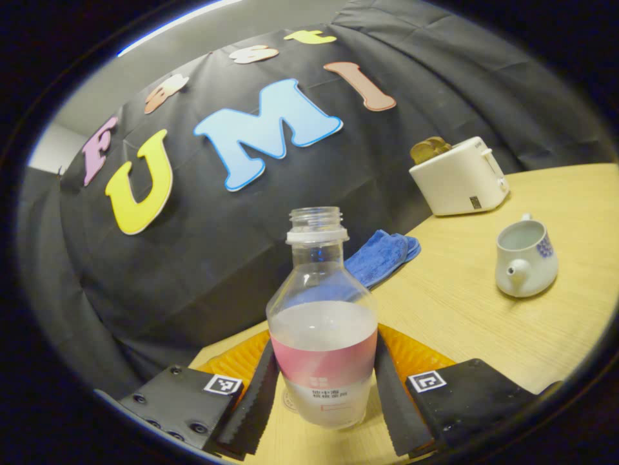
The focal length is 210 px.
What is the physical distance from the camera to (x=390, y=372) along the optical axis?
0.231 ft

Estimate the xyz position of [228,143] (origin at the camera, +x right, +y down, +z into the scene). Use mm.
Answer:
(-230, -282, 498)

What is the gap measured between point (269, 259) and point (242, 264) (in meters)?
0.08

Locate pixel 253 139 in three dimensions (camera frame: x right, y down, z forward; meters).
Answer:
(-0.156, -0.287, 0.499)

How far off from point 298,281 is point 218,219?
0.48 m

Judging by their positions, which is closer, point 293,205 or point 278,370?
point 278,370

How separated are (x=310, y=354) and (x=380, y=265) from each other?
0.36 metres

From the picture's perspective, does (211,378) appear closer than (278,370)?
Yes

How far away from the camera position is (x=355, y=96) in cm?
50.0

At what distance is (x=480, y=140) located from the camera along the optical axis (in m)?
0.30

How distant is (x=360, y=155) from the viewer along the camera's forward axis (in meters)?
0.51

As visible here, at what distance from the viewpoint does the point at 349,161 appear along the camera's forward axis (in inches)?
20.06

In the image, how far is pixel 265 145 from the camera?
0.50 meters

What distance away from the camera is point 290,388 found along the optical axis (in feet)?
0.31

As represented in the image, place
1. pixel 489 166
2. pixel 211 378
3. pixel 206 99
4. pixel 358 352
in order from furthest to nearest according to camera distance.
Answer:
pixel 206 99
pixel 489 166
pixel 358 352
pixel 211 378

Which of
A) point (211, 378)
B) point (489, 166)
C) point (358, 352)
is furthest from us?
point (489, 166)

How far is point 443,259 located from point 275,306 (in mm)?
345

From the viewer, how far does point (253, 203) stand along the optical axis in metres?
0.51

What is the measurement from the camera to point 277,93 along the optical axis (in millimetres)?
491

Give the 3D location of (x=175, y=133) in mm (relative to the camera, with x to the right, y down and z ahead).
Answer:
(-443, -367, 495)

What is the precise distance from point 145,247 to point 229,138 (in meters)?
0.47

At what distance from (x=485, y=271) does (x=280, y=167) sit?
50.9cm

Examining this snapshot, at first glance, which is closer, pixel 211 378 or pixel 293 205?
pixel 211 378
